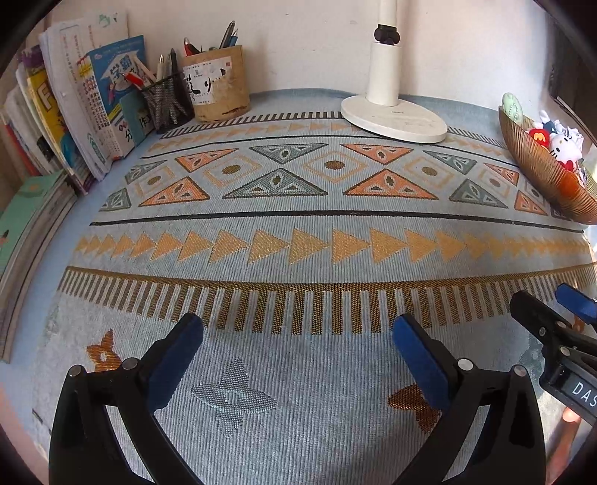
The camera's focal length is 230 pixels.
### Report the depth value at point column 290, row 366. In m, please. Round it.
0.10 metres or so.

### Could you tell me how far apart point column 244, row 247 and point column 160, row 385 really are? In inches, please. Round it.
It comes to 4 inches.

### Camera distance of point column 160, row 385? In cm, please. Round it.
6 centimetres.

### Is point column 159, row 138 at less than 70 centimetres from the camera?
Yes.

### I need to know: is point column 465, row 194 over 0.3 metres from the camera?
No.

